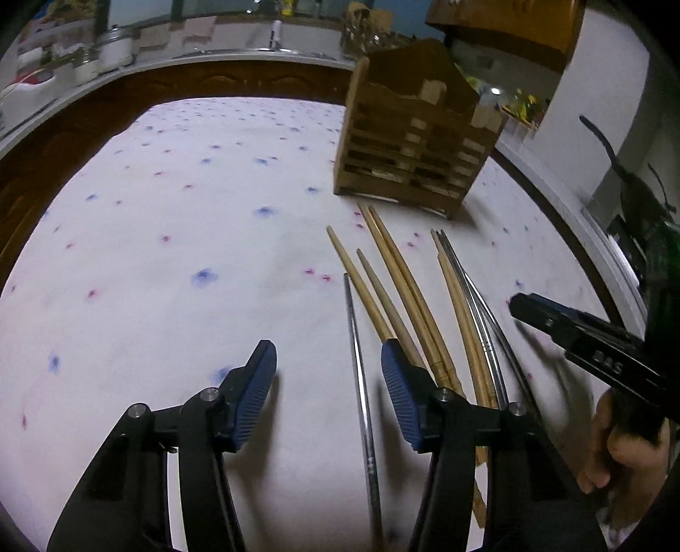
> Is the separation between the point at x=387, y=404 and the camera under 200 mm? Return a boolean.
true
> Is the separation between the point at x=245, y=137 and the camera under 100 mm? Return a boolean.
false
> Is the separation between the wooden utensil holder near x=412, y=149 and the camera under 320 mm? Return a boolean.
true
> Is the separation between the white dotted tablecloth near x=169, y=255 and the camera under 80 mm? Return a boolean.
false
